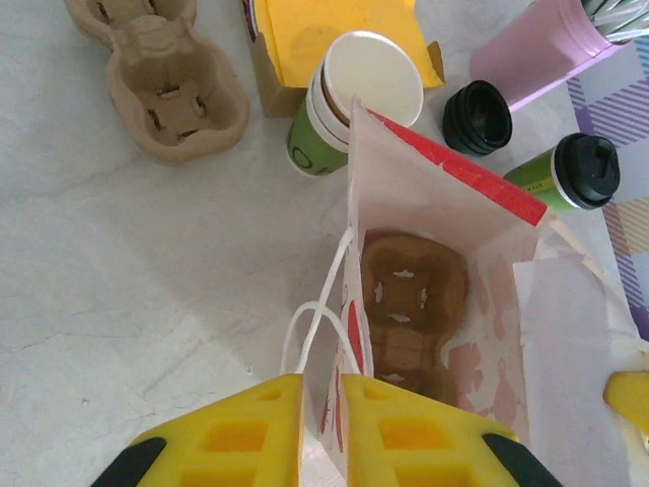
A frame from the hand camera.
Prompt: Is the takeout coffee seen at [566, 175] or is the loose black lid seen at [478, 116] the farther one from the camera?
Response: Farther: the loose black lid

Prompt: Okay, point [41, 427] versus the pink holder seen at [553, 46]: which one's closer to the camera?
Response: Point [41, 427] sits closer.

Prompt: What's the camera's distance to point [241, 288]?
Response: Roughly 38.6 centimetres from the viewpoint.

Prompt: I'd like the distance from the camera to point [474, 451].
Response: The camera is 5.8 centimetres from point [474, 451].

